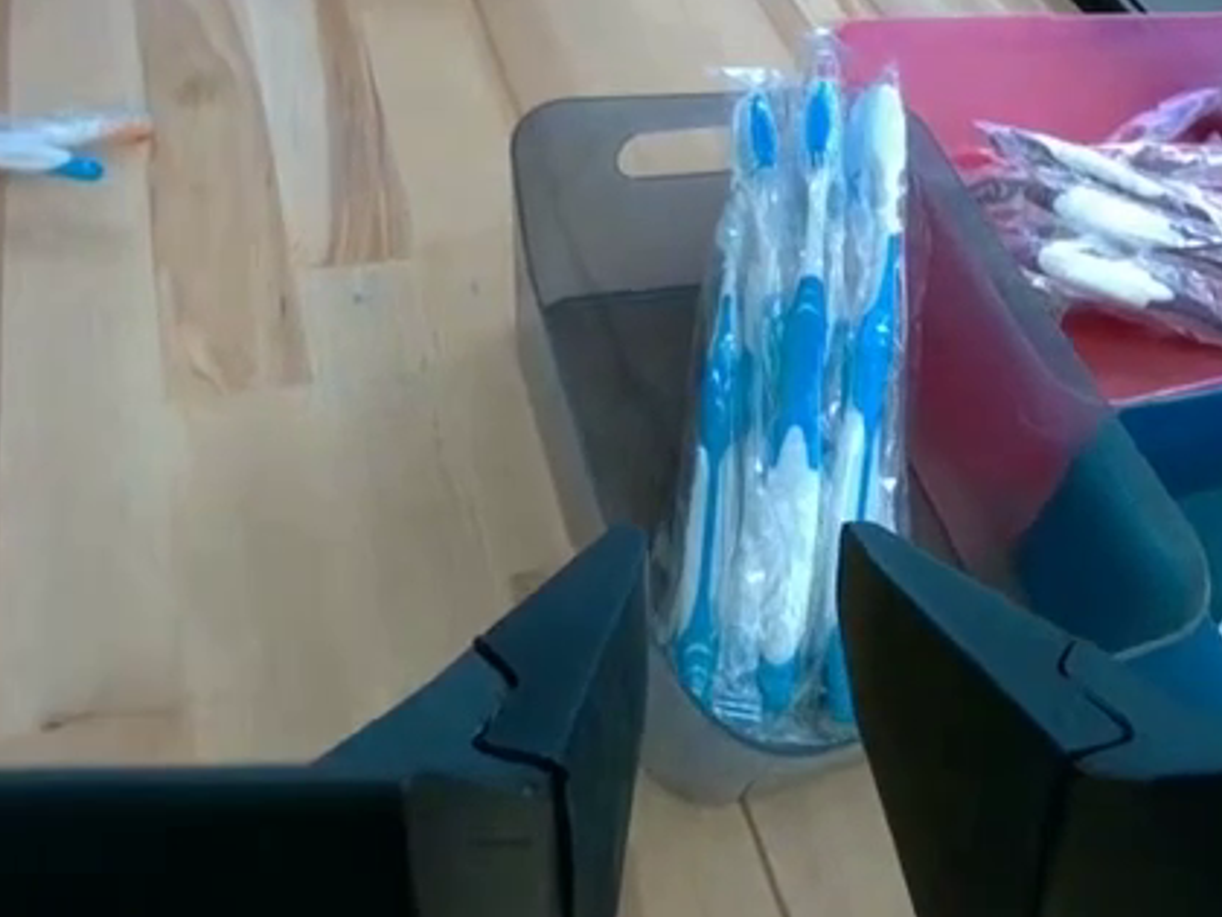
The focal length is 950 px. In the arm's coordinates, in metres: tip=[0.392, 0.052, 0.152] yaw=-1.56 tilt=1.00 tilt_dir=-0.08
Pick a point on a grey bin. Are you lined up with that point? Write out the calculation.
Grey bin: pixel (592, 275)
Spot straight below the gripper: (626, 868)
Offset right in the picture ≈ -0.020 m
Offset up in the picture ≈ 0.190 m
Picture right, in the arm's axes = (cos(yaw), sin(yaw)) = (cos(-1.56), sin(-1.56)) = (0.011, -1.000)
Picture up, in the arm's axes = (-sin(yaw), cos(yaw)) = (1.000, 0.011)
Move = offset right × picture right + offset up × picture up = -0.020 × (0.011, -1.000) + 0.190 × (1.000, 0.011) = (0.190, 0.022) m
Target = tip + move = (0.392, 0.052) + (0.190, 0.022) = (0.582, 0.074) m
Distance to move = √(0.190² + 0.022²) = 0.191 m
Lined up (within 0.02 m)? 0.191 ≥ 0.02, so no
